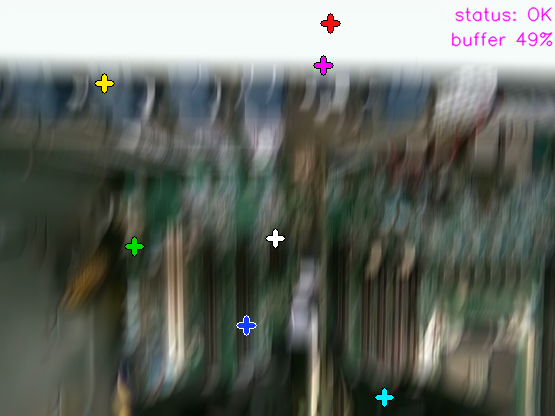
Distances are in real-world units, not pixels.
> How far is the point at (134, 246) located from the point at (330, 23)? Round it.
about 19 cm
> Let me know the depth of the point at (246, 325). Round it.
about 22 cm
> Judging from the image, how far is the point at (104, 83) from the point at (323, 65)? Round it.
about 6 cm
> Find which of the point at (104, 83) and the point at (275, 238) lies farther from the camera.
the point at (275, 238)
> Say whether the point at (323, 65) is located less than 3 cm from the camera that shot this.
no
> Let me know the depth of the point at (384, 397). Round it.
about 8 cm
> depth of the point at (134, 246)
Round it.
about 21 cm
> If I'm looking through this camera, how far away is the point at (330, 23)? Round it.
about 6 cm
